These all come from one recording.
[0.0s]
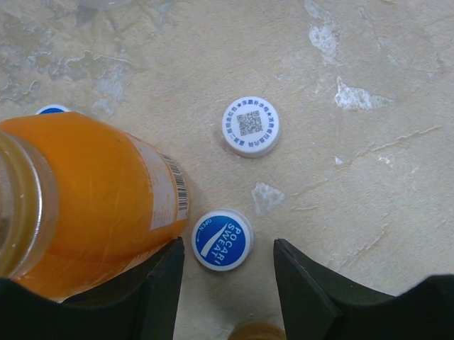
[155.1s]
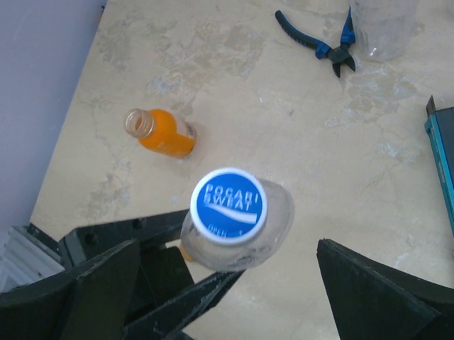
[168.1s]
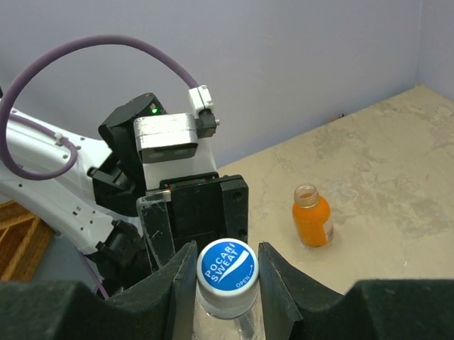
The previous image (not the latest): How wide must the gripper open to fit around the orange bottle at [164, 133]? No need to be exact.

6 centimeters.

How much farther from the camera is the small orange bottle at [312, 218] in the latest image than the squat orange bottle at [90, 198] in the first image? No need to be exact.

41 centimeters.

